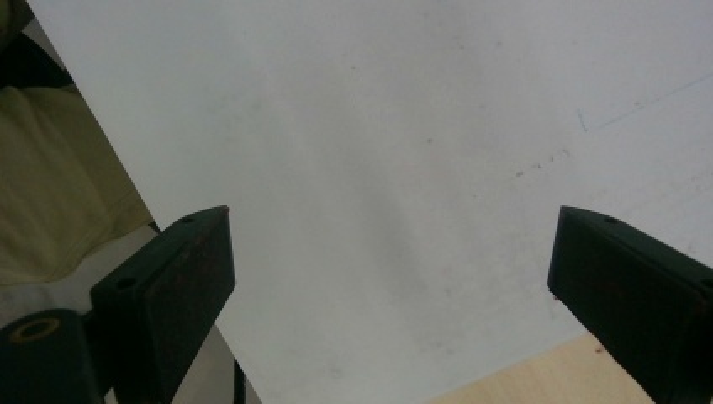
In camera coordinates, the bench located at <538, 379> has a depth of 9.2 in.
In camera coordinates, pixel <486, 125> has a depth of 8.1 in.
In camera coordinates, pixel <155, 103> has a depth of 7.9 in.
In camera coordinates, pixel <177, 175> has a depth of 8.2 in.
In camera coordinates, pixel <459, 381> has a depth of 9.1 in.
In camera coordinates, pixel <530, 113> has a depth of 8.1 in.
